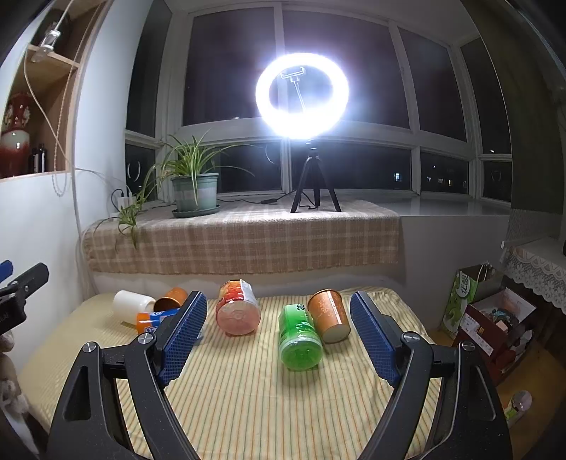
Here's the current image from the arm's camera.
| the surface at (172,243) distance to camera | 48.3 cm |
| 3D distance between the surface at (302,287) and the surface at (104,252) | 56.9 cm |
| range the surface at (282,254) to the surface at (454,307) | 63.3 cm |
| distance camera to the surface at (104,252) | 48.0 cm |
| the surface at (454,307) or the surface at (251,56) farther away | The surface at (251,56) |
| depth reading for the surface at (302,287) | 52.6 cm |
